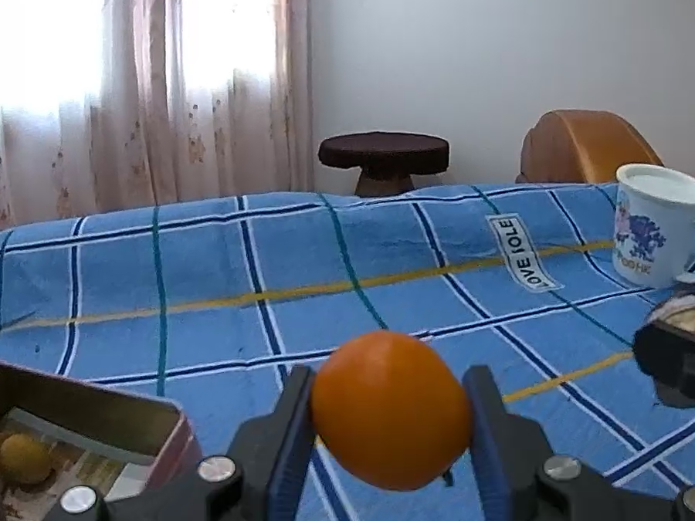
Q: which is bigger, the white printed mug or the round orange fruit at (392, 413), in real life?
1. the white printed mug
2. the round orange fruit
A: 1. the white printed mug
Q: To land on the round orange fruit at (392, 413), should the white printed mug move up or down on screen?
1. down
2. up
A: 1. down
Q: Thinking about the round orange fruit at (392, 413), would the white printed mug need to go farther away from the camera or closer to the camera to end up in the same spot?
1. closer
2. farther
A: 1. closer
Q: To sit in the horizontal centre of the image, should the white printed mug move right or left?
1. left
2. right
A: 1. left
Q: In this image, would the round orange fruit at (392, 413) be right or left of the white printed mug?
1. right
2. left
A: 2. left
